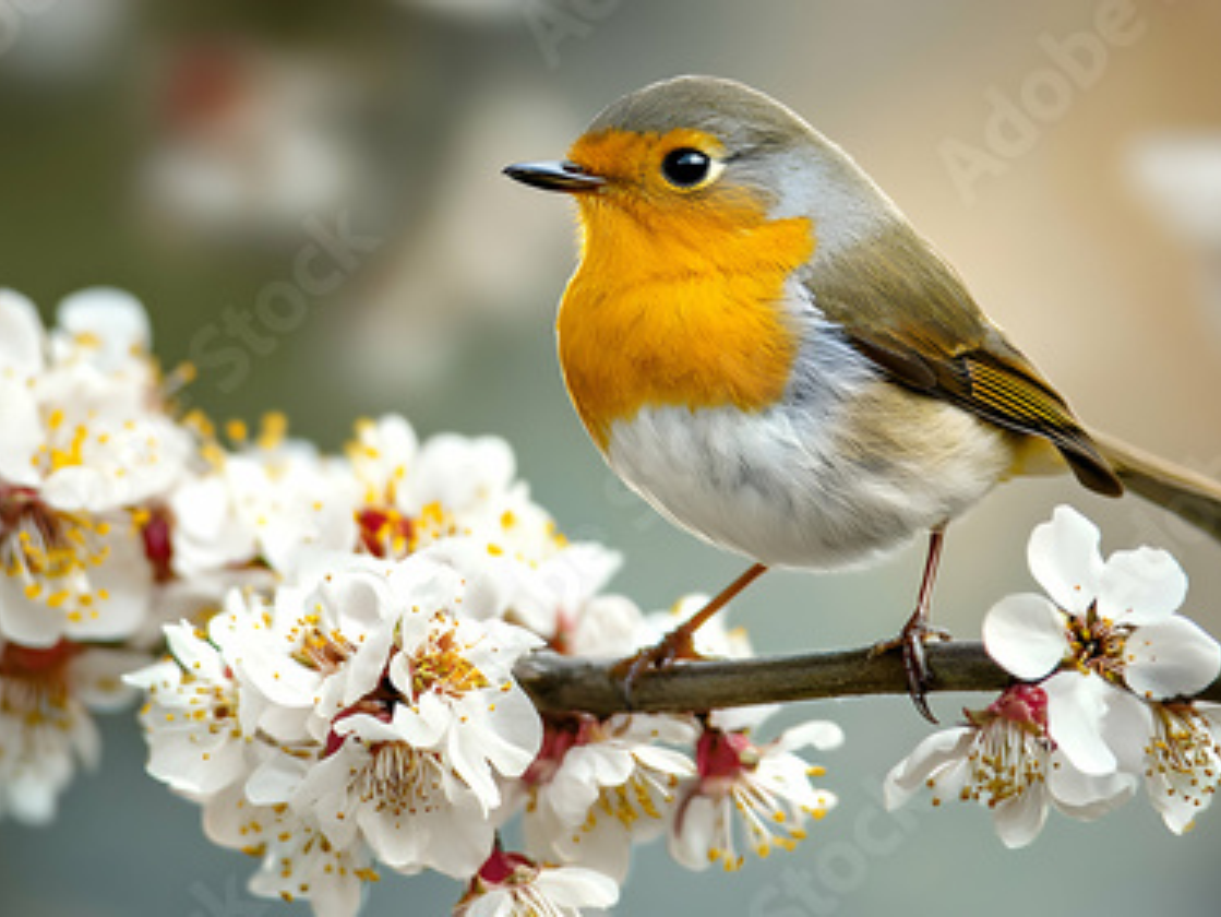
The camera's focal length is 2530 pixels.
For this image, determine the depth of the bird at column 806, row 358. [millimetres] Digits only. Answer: 375
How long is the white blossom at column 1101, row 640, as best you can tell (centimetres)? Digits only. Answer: 3.5
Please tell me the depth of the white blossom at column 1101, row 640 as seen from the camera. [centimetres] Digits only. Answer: 33.2
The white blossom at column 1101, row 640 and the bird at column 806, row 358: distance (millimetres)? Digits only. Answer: 69
